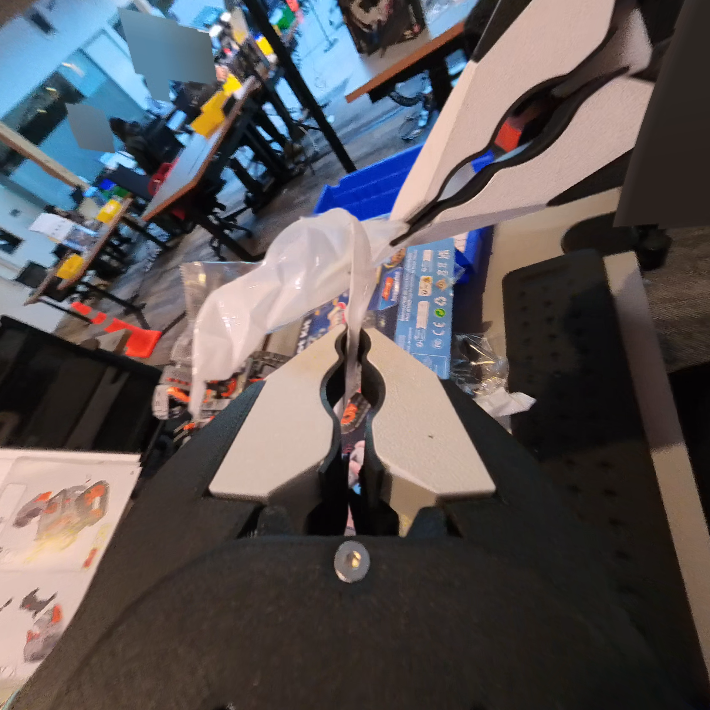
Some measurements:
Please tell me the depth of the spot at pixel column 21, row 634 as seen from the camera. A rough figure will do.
27 cm
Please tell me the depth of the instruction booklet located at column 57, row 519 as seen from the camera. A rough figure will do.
31 cm
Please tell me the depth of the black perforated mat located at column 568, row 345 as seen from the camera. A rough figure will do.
30 cm
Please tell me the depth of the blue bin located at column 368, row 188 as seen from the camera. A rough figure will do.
55 cm
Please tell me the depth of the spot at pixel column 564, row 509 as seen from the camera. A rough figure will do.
6 cm
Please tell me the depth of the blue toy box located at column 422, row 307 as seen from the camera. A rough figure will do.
31 cm
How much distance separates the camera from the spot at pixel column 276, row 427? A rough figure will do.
8 cm
